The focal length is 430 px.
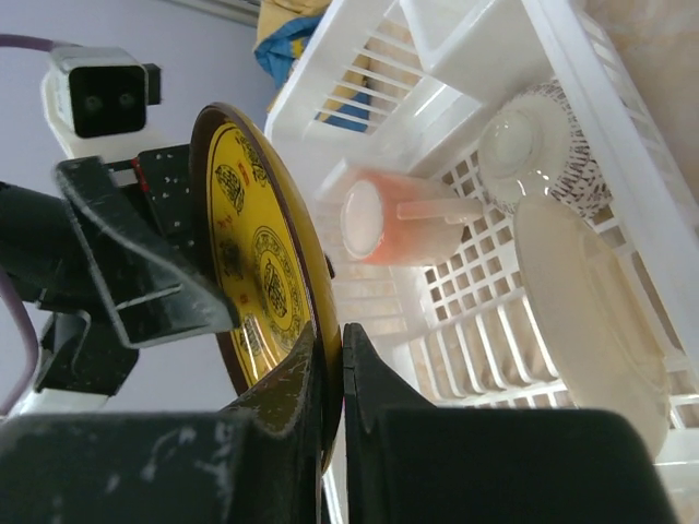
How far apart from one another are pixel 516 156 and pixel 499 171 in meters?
0.018

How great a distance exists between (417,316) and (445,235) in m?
0.103

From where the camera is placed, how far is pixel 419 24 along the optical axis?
318mm

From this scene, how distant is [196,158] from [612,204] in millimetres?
265

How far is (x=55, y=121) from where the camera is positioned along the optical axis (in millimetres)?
237

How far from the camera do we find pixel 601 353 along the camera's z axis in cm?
19.5

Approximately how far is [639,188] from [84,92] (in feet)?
0.869

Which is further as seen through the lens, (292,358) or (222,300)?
(222,300)

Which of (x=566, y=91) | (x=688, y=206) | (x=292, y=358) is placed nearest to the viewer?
(x=292, y=358)

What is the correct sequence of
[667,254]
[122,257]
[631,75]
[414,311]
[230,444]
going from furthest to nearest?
[414,311], [631,75], [122,257], [667,254], [230,444]

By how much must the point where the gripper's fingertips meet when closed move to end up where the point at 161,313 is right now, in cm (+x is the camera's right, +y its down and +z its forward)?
(-9.0, 0.4, 6.3)

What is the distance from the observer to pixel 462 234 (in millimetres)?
406

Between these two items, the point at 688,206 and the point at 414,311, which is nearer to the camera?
the point at 688,206

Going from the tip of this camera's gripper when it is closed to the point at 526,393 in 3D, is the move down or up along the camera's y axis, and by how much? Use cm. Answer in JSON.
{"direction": "down", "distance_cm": 8.6}

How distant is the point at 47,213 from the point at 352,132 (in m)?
0.314

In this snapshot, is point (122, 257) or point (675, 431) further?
point (675, 431)

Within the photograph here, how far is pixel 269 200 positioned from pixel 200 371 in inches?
23.21

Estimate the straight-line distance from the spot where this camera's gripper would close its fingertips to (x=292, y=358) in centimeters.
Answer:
4.6

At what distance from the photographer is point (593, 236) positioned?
0.243 meters

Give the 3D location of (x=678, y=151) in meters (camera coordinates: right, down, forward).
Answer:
(0.209, -0.073, 0.269)

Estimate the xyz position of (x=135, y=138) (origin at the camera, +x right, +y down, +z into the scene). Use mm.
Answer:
(-130, -77, 258)

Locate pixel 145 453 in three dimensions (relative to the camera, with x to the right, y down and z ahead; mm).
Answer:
(-15, 14, 31)

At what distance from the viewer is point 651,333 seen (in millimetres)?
229

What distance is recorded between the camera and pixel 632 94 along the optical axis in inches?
10.32

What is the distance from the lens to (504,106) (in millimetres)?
318

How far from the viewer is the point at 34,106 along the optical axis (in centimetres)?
62.0

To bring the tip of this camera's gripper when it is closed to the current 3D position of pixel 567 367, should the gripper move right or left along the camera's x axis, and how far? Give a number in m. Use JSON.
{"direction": "right", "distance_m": 0.100}
